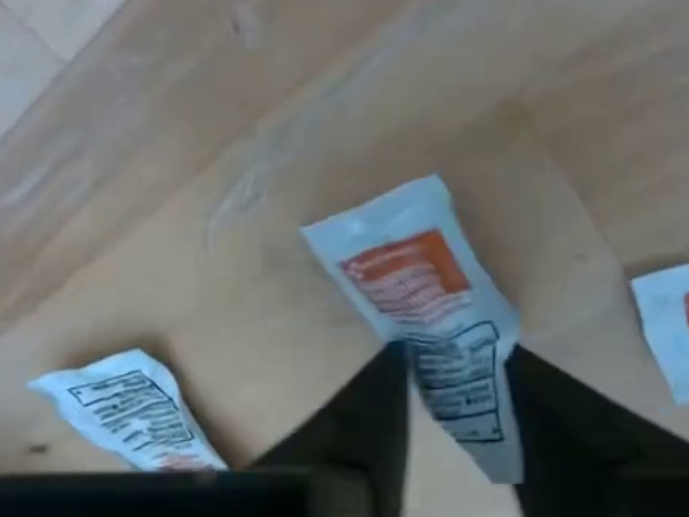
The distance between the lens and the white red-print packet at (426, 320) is 89 millimeters.
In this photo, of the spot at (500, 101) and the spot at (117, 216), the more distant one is the spot at (117, 216).
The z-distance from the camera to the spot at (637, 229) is 81 millimeters.
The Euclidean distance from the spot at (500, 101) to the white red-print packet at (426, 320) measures 38 millimeters.
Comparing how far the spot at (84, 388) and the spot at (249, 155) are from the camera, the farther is the spot at (84, 388).
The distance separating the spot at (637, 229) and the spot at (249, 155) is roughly 66 millimeters.
